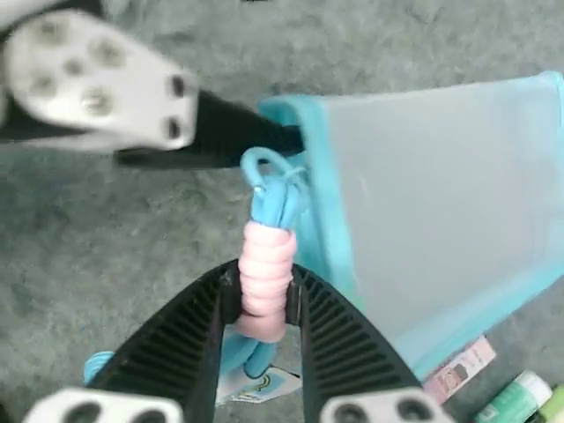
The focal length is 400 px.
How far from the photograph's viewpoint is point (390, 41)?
10.10 inches

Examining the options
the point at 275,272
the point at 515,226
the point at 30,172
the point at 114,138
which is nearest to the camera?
the point at 114,138

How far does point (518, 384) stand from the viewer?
25.3 centimetres

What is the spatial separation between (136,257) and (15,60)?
0.546 ft

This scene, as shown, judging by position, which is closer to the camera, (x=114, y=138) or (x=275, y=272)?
(x=114, y=138)

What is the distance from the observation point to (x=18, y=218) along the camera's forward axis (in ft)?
0.704

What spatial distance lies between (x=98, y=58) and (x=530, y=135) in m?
0.259

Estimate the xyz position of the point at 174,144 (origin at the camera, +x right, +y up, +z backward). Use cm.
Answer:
(-2.8, 1.6, -9.6)

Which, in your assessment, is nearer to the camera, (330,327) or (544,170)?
(330,327)

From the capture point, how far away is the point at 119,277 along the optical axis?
223 millimetres

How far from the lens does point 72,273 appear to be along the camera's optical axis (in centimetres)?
21.9

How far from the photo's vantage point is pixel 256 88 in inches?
9.40

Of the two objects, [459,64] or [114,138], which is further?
[459,64]

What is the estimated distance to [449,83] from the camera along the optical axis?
264 millimetres

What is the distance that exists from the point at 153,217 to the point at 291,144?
120 millimetres

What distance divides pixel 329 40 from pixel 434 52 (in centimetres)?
7.2

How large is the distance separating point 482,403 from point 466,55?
0.229m

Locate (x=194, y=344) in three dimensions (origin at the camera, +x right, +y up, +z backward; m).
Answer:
(-0.022, -0.031, -0.092)

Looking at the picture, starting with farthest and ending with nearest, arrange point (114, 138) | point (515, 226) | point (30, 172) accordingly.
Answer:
1. point (515, 226)
2. point (30, 172)
3. point (114, 138)

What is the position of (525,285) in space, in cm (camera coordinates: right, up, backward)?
(15.0, -4.7, -25.4)

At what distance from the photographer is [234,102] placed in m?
0.236

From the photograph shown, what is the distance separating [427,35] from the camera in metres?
0.262

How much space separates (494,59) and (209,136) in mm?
244
